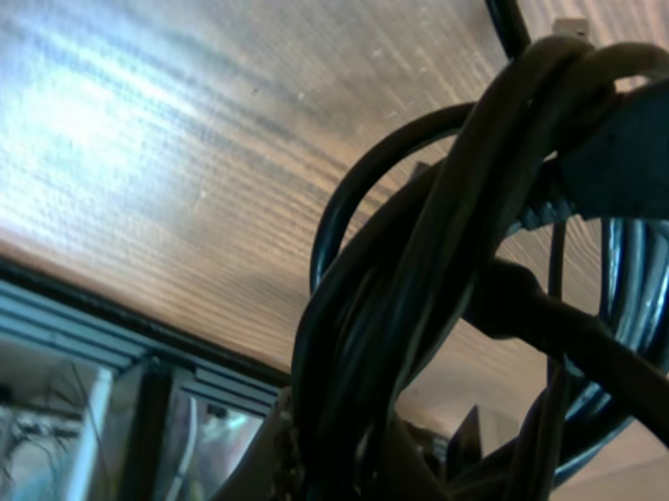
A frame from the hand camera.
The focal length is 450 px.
Question: Work out how far the point at column 577, row 181 is from the camera's viewpoint. Measure in metres.
Answer: around 0.084 m

Question: Work out how far the point at column 588, row 331 is from the camera's viewpoint. Measure in metres.
Answer: around 0.081 m

Question: Work out how far the point at column 191, row 98 is from the camera's viewpoint. Measure in metres.
Answer: around 0.221 m

Question: Work out how far the point at column 528, row 375 is from the camera's viewpoint. Measure in metres.
Answer: around 0.471 m

Question: Work out how far the point at column 102, row 247 is from the camera's viewpoint. Measure in metres.
Answer: around 0.289 m

Question: Work out how far the point at column 137, row 235 is from the camera's viewpoint. Measure in metres.
Answer: around 0.284 m

Question: Let me check the distance from the point at column 577, row 181 to the point at column 588, row 331. Measure in metres.
Answer: around 0.028 m

